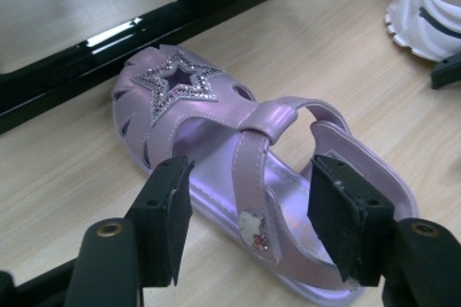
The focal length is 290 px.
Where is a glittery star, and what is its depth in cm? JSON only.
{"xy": [176, 80], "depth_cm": 14.5}
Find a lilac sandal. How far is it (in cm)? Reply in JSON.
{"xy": [189, 114], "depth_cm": 13.4}
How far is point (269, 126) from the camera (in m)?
0.104
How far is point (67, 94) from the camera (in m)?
0.185
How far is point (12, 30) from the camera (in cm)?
21.0
